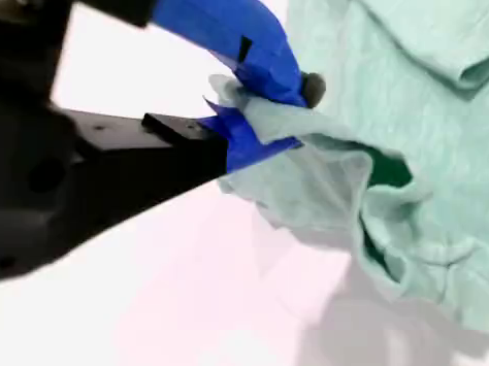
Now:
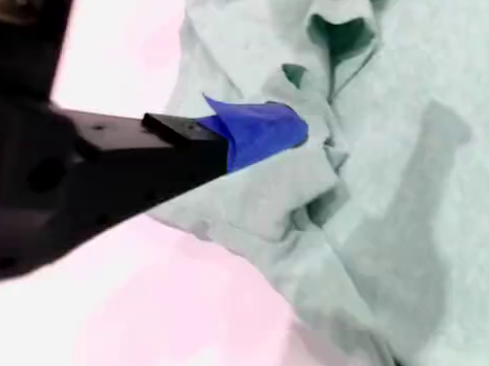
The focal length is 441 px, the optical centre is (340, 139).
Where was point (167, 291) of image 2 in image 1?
[297, 280]
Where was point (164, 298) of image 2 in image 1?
[293, 288]
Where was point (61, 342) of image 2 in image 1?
[159, 335]
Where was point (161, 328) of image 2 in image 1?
[293, 325]
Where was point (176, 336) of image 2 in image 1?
[316, 336]
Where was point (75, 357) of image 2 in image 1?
[179, 353]
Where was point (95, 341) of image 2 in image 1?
[203, 336]
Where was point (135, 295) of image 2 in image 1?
[252, 283]
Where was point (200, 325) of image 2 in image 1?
[350, 324]
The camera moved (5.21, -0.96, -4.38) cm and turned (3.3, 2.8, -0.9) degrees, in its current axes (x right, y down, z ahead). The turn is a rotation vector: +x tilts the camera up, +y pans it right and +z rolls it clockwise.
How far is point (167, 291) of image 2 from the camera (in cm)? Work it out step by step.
Match in image 1: (297, 280)
Lens distortion: too large to triangulate
Depth by eye ≈ 19.9 cm
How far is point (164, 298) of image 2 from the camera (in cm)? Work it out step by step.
Match in image 1: (293, 288)
Lens distortion: too large to triangulate
Depth by eye ≈ 19.9 cm
